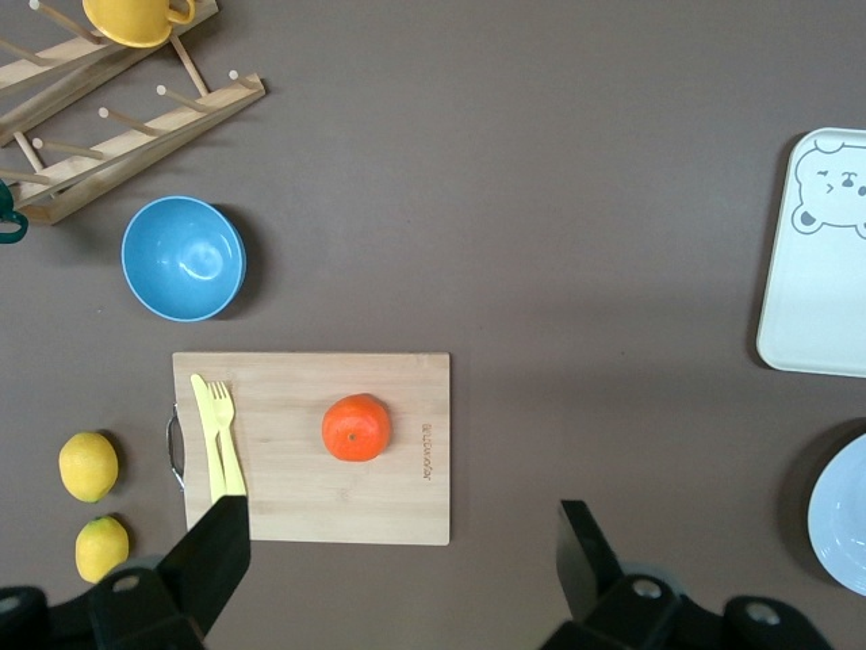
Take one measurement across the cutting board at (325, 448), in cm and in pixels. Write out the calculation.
Physical size ≈ 32.2 cm
Opposite edges: (184, 448), (448, 448)
Size in pixels = 448 − 184 = 264 px
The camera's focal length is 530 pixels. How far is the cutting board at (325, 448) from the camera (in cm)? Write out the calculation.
Depth = focal length × physical size / size in pixels = 530 × 32.2 / 264 = 64.6 cm
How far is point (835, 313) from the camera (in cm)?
58.5
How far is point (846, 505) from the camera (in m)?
0.605
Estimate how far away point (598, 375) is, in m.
0.612
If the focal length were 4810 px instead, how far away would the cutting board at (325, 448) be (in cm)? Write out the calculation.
Depth = focal length × physical size / size in pixels = 4810 × 32.2 / 264 = 586.7 cm
